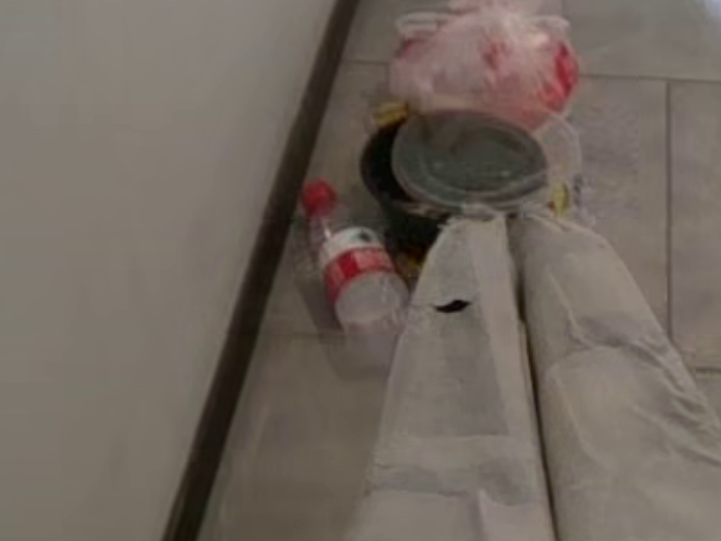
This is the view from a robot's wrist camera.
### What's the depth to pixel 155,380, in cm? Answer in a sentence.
From where the picture was taken, pixel 155,380 is about 82.1 cm away.

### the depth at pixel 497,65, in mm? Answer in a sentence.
The camera sees pixel 497,65 at a depth of 1159 mm.

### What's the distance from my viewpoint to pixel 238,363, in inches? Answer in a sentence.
Pixel 238,363 is at a depth of 39.7 in.

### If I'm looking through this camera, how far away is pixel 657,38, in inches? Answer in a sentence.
The range from the camera to pixel 657,38 is 52.6 in.

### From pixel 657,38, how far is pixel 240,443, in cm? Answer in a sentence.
Measured point to point, pixel 657,38 and pixel 240,443 are 70.2 cm apart.

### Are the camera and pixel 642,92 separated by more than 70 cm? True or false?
true

